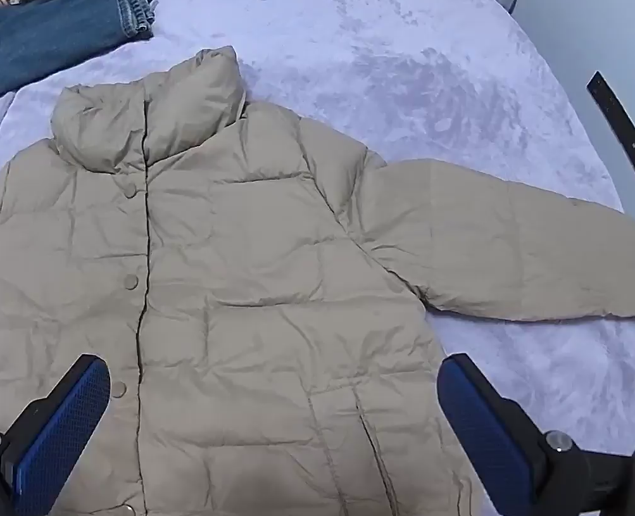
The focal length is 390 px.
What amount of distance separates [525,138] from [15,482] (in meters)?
0.56

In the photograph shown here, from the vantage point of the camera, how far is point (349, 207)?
37.1 cm

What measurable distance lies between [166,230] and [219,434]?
19.7 cm

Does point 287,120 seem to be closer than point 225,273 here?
No

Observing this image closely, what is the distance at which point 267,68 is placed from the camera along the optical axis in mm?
462

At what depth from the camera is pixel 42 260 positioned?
1.071ft

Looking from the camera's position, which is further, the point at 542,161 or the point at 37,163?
the point at 542,161

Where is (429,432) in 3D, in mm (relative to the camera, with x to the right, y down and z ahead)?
(95, 143, 292)

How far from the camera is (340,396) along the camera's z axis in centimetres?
29.8

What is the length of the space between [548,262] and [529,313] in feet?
0.22

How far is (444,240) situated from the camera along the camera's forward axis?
1.198ft

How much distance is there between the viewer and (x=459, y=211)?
0.38 metres

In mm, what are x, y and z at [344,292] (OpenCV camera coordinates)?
(23, 30, 333)

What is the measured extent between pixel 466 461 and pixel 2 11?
0.97 meters

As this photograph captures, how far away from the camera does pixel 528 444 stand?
2.73 inches

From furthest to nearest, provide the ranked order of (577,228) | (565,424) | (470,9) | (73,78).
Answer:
(470,9) > (73,78) > (577,228) > (565,424)

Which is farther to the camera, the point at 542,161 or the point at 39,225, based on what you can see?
the point at 542,161

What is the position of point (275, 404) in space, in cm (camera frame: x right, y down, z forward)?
(-3.0, 11.3, 28.5)

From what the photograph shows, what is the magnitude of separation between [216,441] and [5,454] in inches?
9.11

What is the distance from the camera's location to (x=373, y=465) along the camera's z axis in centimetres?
27.5

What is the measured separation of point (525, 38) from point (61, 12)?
83.4cm

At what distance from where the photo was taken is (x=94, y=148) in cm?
35.4

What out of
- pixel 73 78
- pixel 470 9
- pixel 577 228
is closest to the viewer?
pixel 577 228
